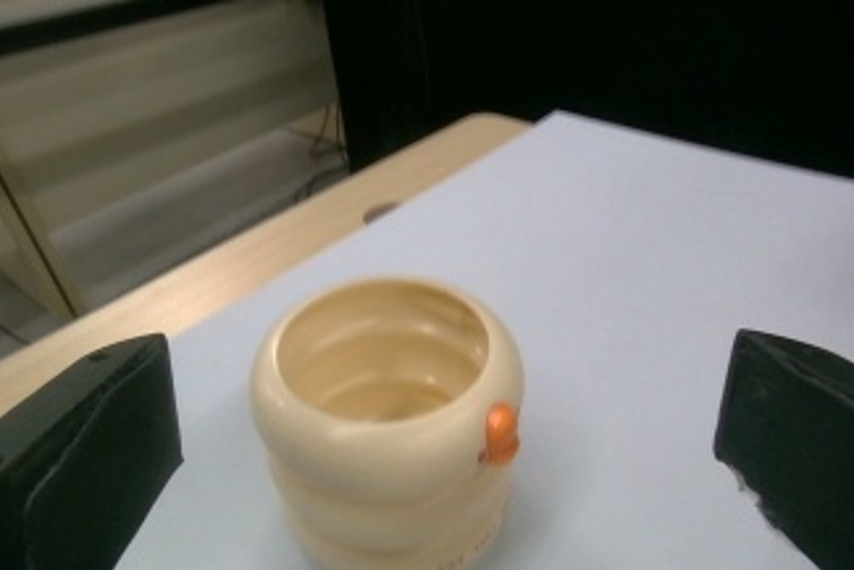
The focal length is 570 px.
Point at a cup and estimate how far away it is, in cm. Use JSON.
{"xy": [387, 382], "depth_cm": 26.7}
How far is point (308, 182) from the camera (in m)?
2.006
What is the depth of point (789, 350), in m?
0.079
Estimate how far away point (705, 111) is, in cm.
95.0
